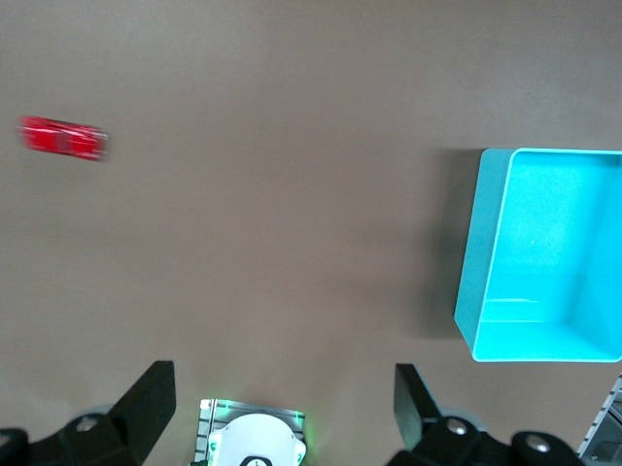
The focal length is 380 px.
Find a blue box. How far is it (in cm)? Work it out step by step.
Location: (540, 291)
Edge pixels: (538, 149), (538, 360)
Apparent span = 360 - 149 = 211 px
Actual span ≈ 32.6 cm
Depth = focal length * actual span / apparent span = 380 * 32.6 / 211 = 58.7 cm
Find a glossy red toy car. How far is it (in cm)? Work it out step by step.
Location: (46, 135)
Edge pixels: (59, 153), (65, 123)
Apparent span = sqrt((65 - 59)^2 + (153 - 123)^2) = 31 px
Actual span ≈ 4.6 cm
Depth = focal length * actual span / apparent span = 380 * 4.6 / 31 = 56.4 cm
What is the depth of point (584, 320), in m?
0.64
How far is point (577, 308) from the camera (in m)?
0.66
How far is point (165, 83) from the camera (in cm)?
53.1
